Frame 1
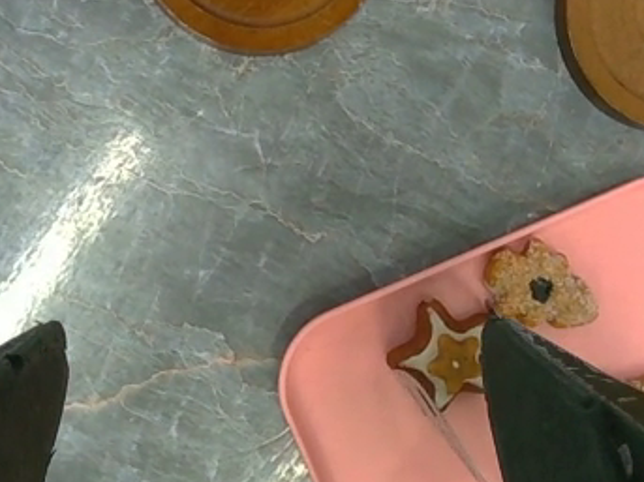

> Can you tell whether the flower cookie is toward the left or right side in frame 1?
right
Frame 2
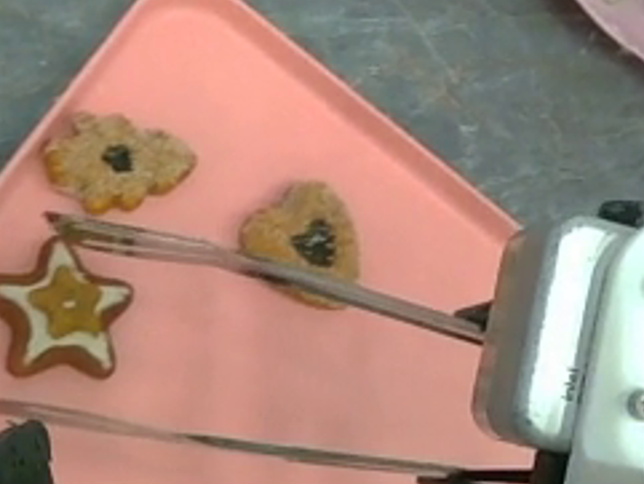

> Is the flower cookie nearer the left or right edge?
left
